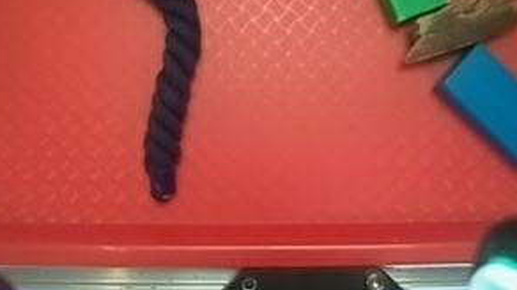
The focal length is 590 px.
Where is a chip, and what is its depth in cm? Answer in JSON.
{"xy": [462, 25], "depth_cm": 28.4}
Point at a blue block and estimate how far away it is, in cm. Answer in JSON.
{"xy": [500, 106], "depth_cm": 28.3}
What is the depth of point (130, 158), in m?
0.293
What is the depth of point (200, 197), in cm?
29.2
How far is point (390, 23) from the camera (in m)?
0.296
